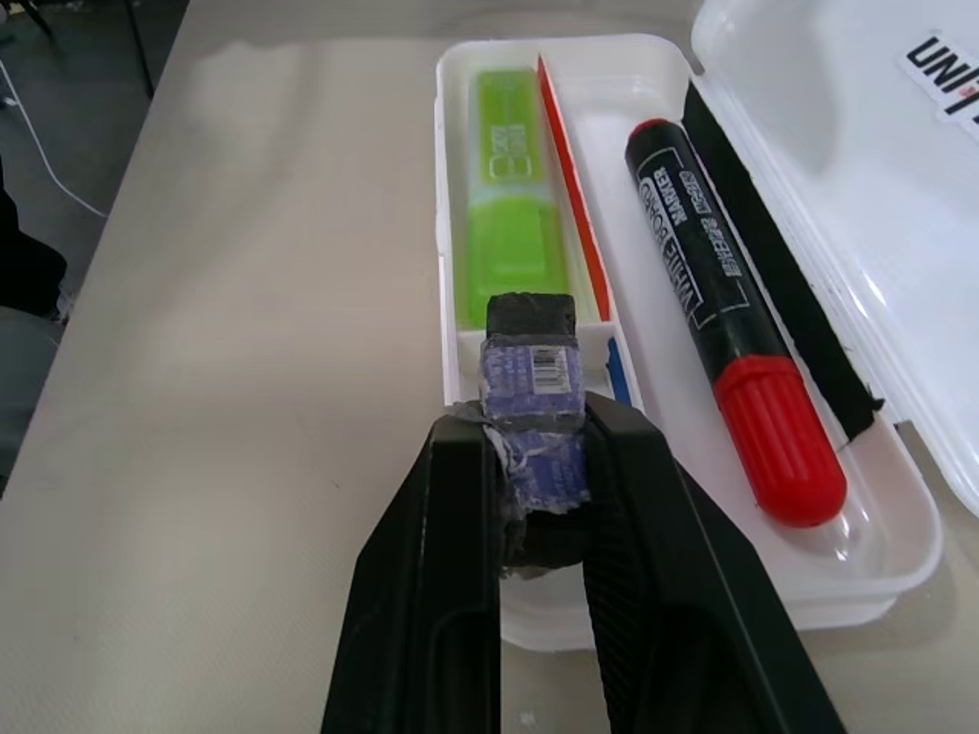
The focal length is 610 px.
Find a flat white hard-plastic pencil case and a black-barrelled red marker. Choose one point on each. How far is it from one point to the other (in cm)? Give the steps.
Flat white hard-plastic pencil case: at (857, 184), depth ≈ 16.9 cm
Black-barrelled red marker: at (731, 360), depth ≈ 14.0 cm
Difference in the image plane ≈ 7.0 cm
Depth difference = 16.9 - 14.0 = 2.9 cm
Straight-line distance = sqrt(difference in the image plane^2 + depth difference^2) = sqrt(7.0^2 + 2.9^2) = 7.6 cm
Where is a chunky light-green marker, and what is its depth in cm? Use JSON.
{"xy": [510, 190], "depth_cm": 17.5}
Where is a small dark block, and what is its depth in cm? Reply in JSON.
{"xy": [536, 383], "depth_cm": 8.7}
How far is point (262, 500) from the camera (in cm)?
14.7
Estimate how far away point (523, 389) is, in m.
0.087
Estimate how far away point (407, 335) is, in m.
0.175
